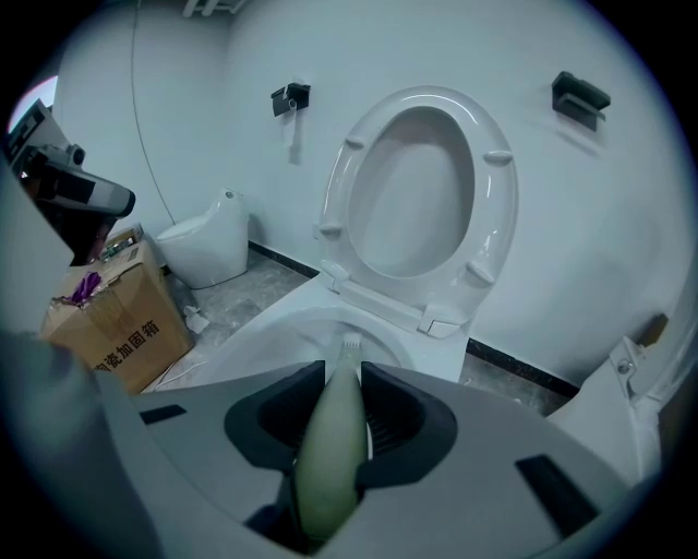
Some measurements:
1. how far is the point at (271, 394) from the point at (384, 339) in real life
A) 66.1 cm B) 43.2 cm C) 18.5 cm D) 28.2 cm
D
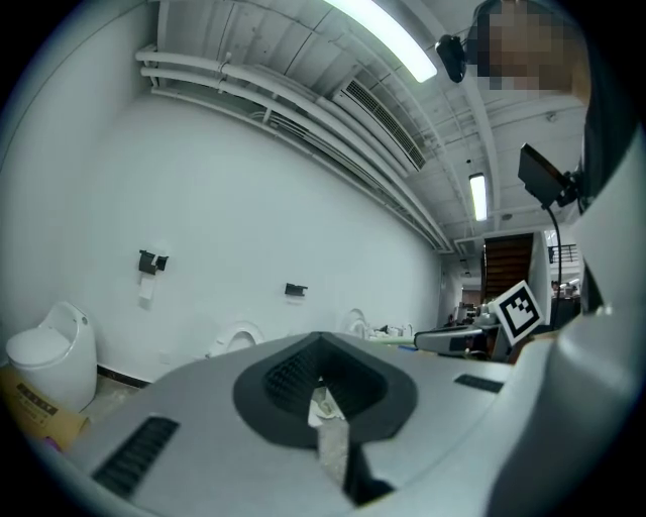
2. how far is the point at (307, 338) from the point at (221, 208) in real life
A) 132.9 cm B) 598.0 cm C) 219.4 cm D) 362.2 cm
A
